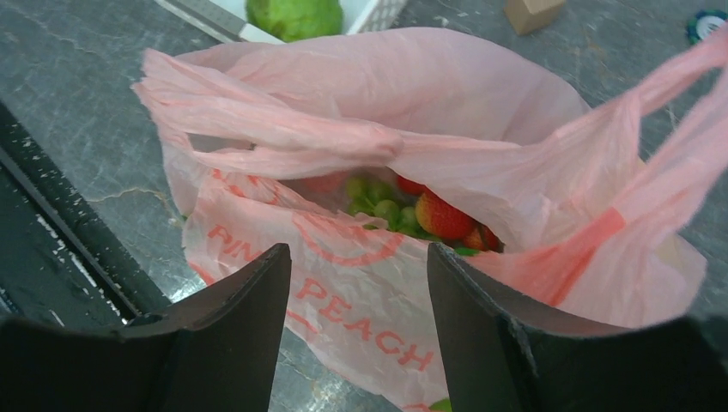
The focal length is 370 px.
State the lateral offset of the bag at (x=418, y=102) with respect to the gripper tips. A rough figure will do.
3 centimetres right
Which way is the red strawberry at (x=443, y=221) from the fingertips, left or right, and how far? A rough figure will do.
5 centimetres right
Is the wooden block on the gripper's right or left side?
right
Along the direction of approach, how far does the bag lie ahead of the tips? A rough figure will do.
9 centimetres
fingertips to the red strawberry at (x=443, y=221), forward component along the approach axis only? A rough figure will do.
7 centimetres
